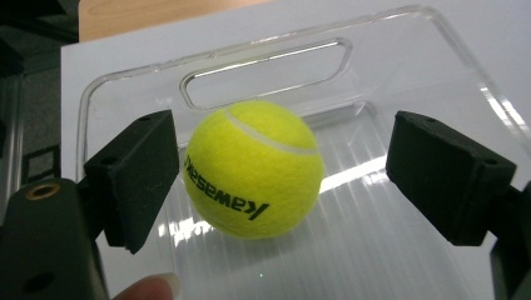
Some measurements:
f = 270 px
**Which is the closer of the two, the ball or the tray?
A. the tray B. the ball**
B.

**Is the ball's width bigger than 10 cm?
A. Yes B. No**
B.

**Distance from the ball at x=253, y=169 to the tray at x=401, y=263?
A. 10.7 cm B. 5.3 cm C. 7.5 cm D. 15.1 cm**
A.

